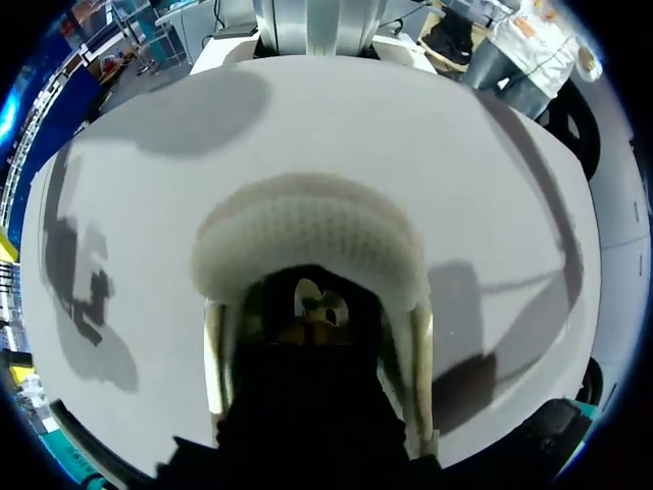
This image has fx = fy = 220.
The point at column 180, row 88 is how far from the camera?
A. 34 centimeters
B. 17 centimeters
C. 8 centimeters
B.
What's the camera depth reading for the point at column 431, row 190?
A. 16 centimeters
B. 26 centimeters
A.
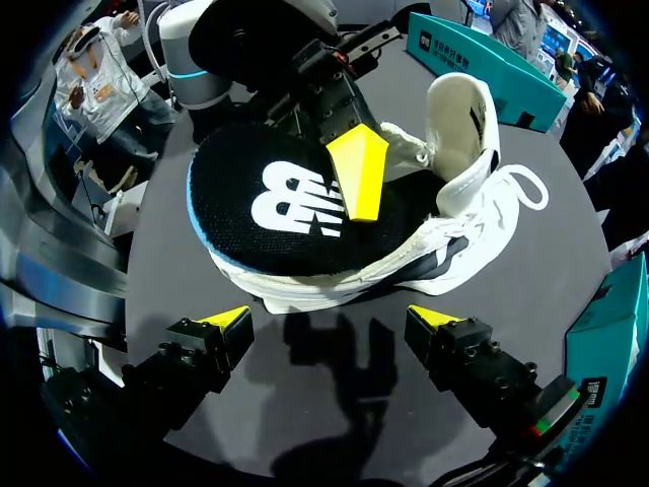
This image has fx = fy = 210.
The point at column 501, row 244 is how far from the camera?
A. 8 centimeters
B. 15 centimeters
B.
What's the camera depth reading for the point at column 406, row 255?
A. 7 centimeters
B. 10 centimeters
B.
